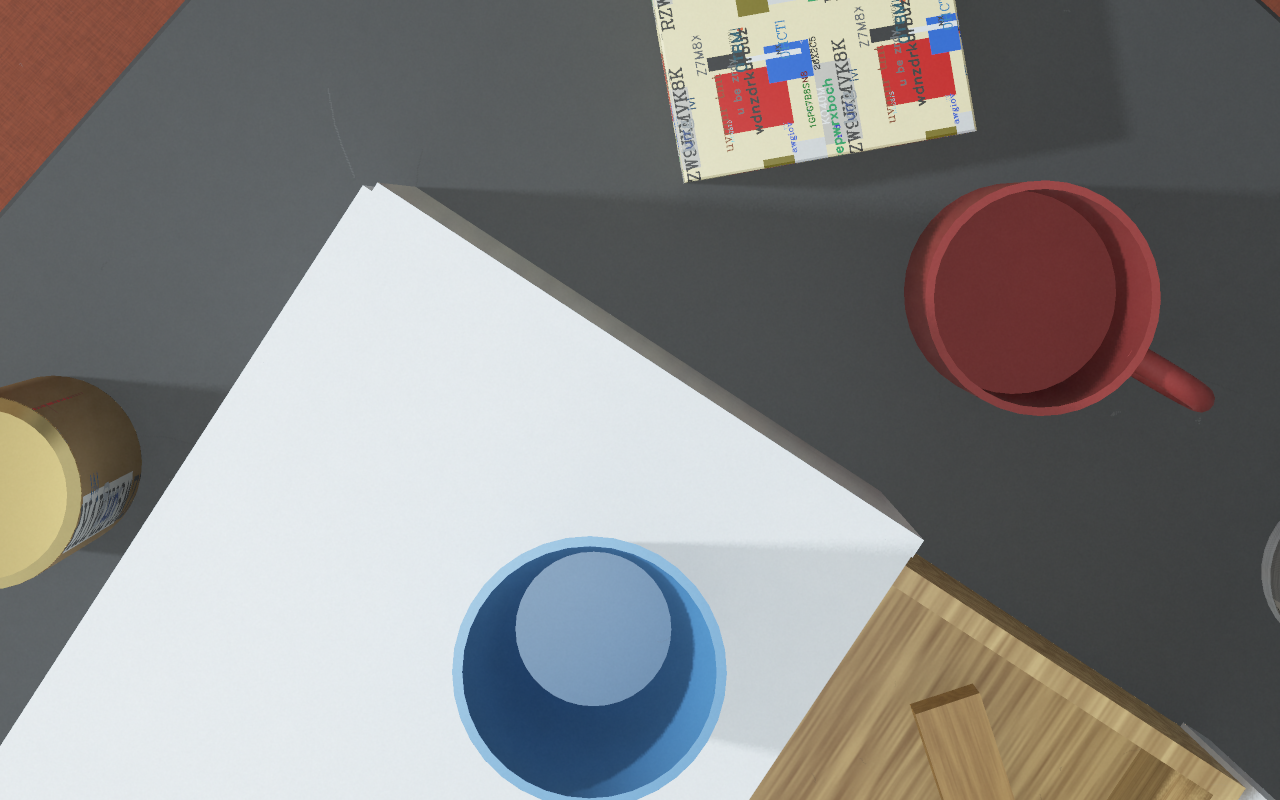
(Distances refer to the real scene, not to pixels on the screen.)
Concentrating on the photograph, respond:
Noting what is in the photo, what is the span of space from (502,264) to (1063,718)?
1.009ft

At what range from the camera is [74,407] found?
37.98 inches

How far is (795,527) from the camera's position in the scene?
882 millimetres

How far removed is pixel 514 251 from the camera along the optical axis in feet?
3.380

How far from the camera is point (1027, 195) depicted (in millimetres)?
1025

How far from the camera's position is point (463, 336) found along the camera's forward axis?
2.880 ft

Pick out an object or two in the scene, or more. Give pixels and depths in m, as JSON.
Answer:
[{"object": "mug", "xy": [1040, 300], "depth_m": 1.028}]

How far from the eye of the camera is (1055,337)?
1.029 metres

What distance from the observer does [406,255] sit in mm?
876

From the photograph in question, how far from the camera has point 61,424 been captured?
0.927m

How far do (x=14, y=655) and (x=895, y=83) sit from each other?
1.310ft

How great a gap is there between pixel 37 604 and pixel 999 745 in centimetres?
37.2

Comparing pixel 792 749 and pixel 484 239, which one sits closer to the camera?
pixel 484 239

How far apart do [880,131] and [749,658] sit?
0.708 feet

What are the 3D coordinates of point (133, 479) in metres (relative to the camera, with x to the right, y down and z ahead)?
(-0.190, 0.030, 1.015)

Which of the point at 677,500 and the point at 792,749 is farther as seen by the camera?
the point at 792,749

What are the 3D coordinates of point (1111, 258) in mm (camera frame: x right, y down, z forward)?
(178, -54, 1025)
